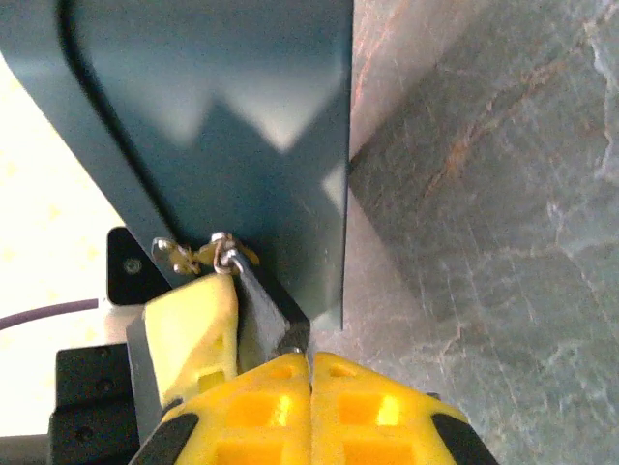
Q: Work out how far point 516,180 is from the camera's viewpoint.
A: 5.2 inches.
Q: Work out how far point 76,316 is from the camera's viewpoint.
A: 25.3 inches.
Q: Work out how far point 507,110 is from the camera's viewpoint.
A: 5.3 inches.
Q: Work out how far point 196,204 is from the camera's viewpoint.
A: 4.6 inches.
